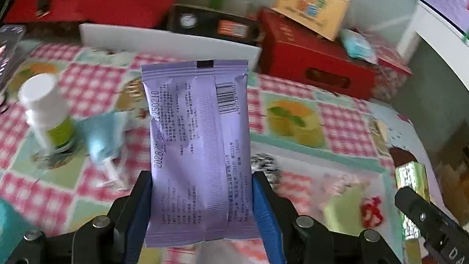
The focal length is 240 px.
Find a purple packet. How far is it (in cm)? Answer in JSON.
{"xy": [202, 193], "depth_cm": 10.9}
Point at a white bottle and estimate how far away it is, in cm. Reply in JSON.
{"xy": [51, 125], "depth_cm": 24.5}
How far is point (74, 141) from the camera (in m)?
0.303
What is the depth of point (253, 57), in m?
0.488
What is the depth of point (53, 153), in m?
0.285
